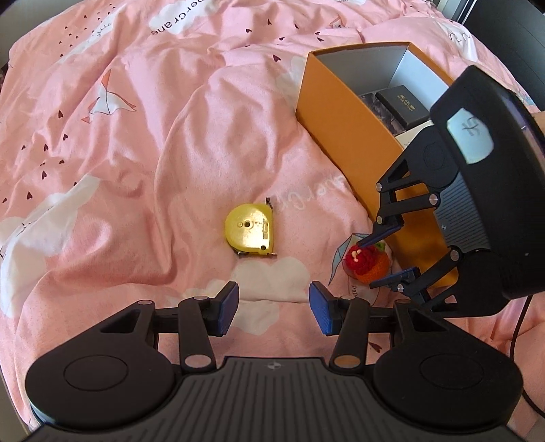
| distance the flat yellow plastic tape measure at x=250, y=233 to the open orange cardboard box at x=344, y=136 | 15.0 centimeters |
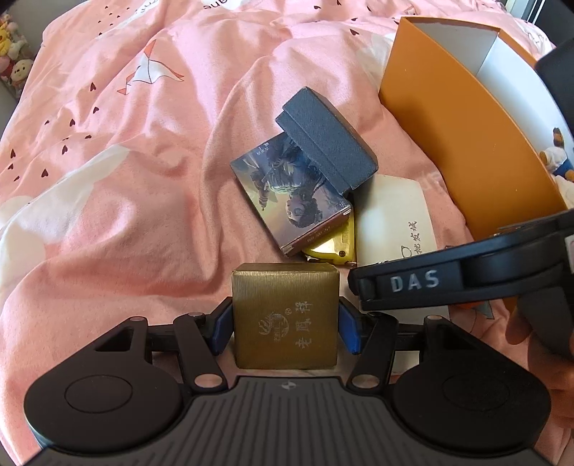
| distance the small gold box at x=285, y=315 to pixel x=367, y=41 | 32.8 centimeters |
